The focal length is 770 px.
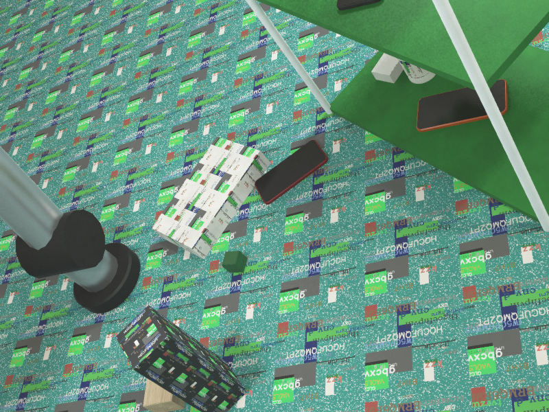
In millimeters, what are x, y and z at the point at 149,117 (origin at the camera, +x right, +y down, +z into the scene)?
(-289, -205, 1768)

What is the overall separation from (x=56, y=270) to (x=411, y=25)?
774 mm

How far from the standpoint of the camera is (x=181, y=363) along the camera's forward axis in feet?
3.62

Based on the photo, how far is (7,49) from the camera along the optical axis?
235.1cm

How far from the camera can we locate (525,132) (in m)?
1.20

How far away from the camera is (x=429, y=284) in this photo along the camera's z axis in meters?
1.15

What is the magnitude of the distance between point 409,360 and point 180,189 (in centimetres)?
60.4

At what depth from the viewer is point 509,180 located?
1165mm

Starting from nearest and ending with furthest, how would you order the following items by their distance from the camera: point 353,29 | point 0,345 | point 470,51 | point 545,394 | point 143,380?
point 470,51
point 545,394
point 353,29
point 143,380
point 0,345

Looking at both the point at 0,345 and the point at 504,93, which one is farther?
the point at 0,345

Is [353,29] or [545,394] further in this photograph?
[353,29]

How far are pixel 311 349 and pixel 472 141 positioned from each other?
421mm

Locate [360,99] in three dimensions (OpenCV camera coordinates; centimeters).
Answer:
(16.0, -19.7, 142.7)

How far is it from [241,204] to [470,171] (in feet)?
1.46

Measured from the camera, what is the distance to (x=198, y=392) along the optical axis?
1154mm

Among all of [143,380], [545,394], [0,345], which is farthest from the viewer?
[0,345]

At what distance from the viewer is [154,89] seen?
181.9 cm

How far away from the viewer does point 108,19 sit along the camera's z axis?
6.981ft

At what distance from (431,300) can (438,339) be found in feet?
0.21

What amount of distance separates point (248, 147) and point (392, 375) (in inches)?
21.81

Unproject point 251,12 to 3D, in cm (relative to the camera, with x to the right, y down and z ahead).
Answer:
(-5.4, -45.1, 179.0)

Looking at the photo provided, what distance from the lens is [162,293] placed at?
56.27 inches
